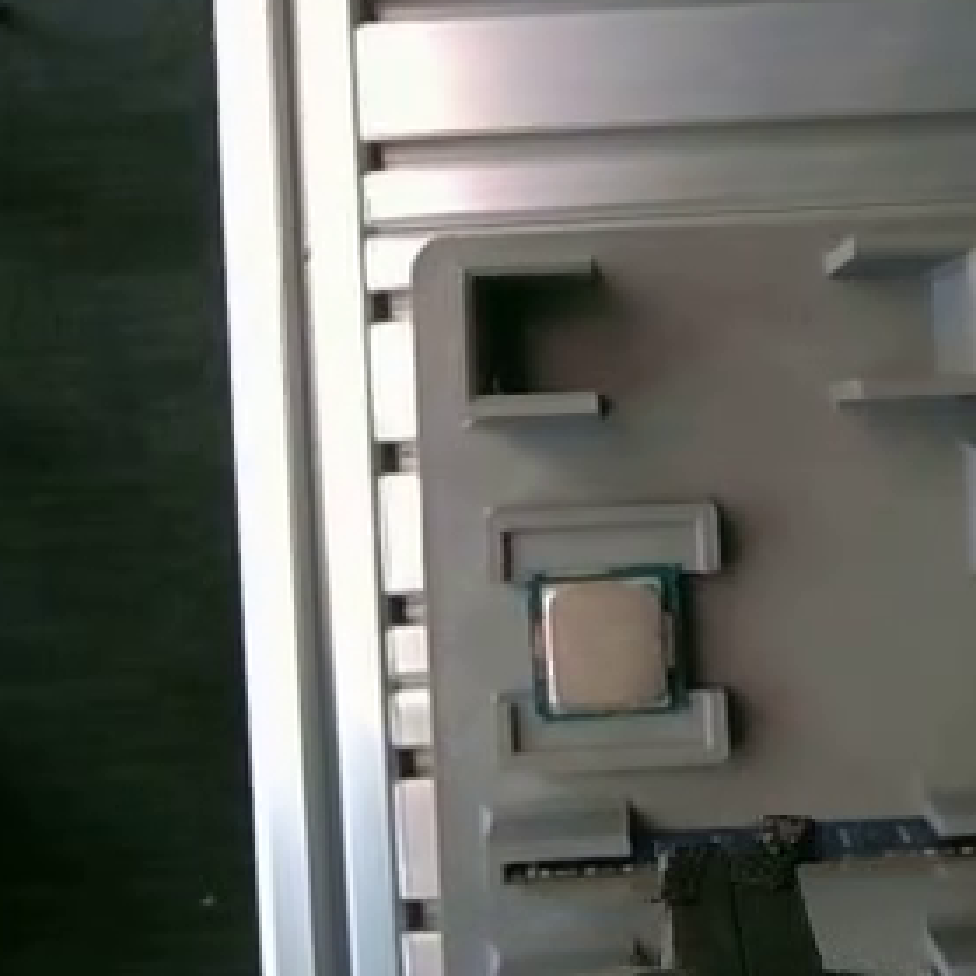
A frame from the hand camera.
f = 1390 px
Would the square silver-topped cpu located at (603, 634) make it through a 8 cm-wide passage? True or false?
true
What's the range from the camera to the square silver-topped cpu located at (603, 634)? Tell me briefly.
The range from the camera to the square silver-topped cpu located at (603, 634) is 34.5 cm.
